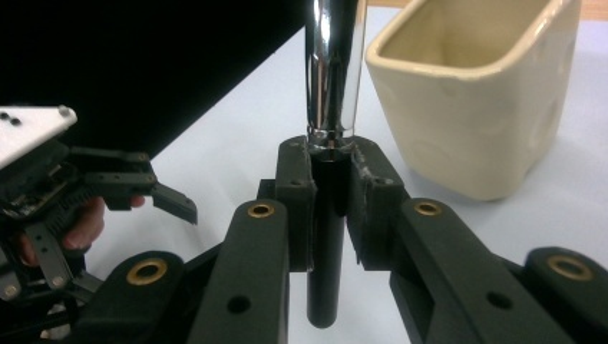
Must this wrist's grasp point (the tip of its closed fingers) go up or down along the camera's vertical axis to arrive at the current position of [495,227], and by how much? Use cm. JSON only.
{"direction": "down", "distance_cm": 2.8}

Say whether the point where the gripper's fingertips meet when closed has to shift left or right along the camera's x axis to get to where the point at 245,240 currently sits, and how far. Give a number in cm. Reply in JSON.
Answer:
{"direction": "left", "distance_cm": 2.1}

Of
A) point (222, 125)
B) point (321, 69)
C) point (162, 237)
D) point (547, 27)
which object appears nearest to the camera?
point (321, 69)

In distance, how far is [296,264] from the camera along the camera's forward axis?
0.285 ft

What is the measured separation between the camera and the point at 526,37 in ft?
0.425

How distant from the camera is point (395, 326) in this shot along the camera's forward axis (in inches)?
7.28

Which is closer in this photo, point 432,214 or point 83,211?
point 432,214

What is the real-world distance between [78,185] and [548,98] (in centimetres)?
30.1

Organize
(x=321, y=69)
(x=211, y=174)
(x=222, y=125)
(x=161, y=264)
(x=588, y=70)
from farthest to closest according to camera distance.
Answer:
(x=222, y=125) > (x=211, y=174) > (x=588, y=70) > (x=321, y=69) > (x=161, y=264)

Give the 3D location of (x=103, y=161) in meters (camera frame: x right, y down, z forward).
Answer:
(-0.152, -0.008, 0.236)

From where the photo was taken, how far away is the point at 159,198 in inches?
9.53

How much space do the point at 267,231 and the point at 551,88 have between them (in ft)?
0.561

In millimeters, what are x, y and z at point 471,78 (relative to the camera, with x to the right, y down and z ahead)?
(71, -40, 132)

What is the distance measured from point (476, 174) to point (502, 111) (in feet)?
0.165

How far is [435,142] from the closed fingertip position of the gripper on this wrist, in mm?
103

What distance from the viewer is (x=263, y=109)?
0.400 m

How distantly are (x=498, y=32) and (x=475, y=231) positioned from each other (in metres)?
0.123

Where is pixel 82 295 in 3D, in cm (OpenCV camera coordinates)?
(-13.6, 7.7, 19.1)

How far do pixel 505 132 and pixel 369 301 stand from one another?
0.417 feet

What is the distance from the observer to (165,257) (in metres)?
0.064

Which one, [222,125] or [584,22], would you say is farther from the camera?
[222,125]

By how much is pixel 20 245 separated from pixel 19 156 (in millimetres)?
62

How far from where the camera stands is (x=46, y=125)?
0.613ft

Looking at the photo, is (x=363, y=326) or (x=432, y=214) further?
(x=363, y=326)

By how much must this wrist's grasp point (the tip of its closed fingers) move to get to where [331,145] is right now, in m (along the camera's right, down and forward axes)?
(0.000, -0.014, -0.019)

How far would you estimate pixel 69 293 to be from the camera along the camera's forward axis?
0.191 m

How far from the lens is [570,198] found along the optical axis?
183mm
